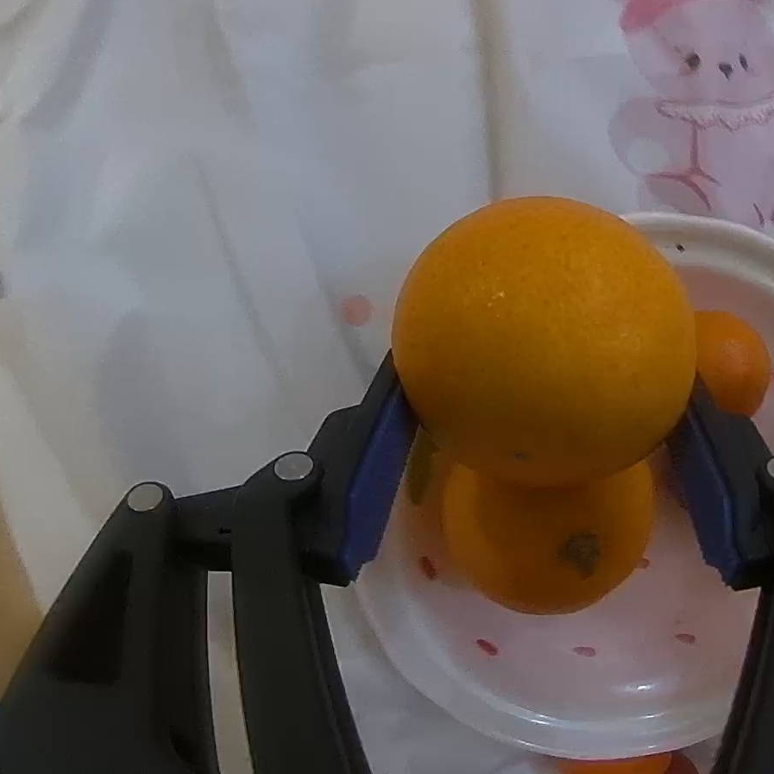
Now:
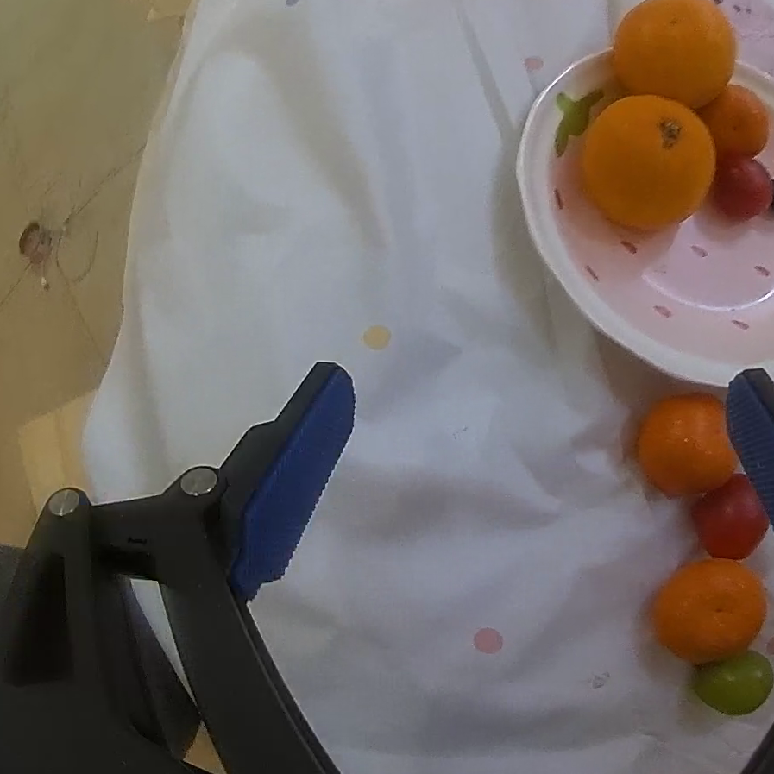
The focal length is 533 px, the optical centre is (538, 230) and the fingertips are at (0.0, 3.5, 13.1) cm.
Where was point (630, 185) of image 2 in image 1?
[526, 594]
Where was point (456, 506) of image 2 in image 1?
out of view
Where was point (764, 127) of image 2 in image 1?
[759, 384]
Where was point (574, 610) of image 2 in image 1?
out of view
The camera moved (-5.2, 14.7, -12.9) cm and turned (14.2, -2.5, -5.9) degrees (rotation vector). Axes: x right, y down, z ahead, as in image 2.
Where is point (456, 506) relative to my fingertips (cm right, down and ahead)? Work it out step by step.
Same point in image 1: out of view, so can't triangulate
Depth ≈ 17.9 cm
Right of the camera ≈ -3.1 cm
Down from the camera ≈ 10.3 cm
Offset = (right, down, depth) - fingertips = (-3.1, 10.3, 17.9) - (0.0, 3.5, 13.1) = (-3.1, 6.8, 4.8) cm
Is that point where the fingertips would close? no
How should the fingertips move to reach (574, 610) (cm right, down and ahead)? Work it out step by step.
Same point in image 1: out of view, so can't triangulate
Depth ≈ 16.5 cm
Right of the camera ≈ 1.4 cm
Down from the camera ≈ 14.5 cm
Offset = (right, down, depth) - fingertips = (1.4, 14.5, 16.5) - (0.0, 3.5, 13.1) = (1.4, 11.0, 3.4) cm
Is that point where the fingertips would close? no
